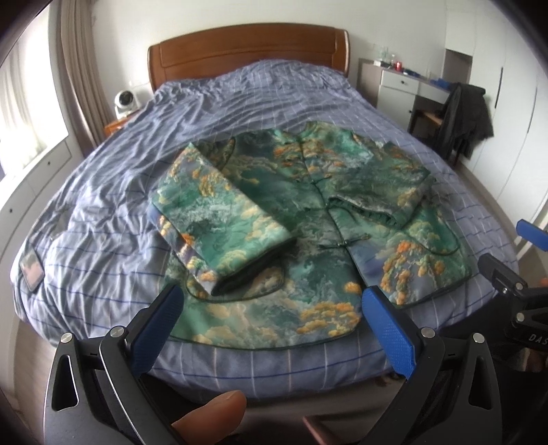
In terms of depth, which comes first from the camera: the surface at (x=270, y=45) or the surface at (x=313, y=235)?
The surface at (x=313, y=235)
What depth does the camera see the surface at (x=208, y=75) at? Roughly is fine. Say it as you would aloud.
One hundred forty-four centimetres
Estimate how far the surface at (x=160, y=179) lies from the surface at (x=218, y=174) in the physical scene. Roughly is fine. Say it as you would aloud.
Twenty-one centimetres
